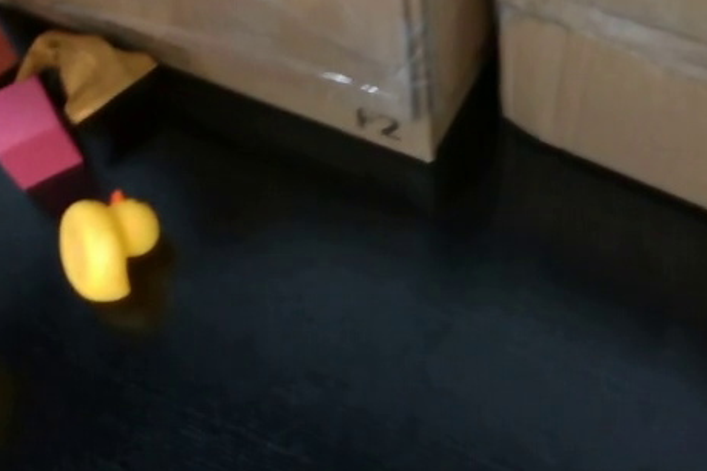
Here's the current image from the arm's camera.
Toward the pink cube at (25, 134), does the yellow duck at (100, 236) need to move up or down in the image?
Up.
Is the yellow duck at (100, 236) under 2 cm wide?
Nope.
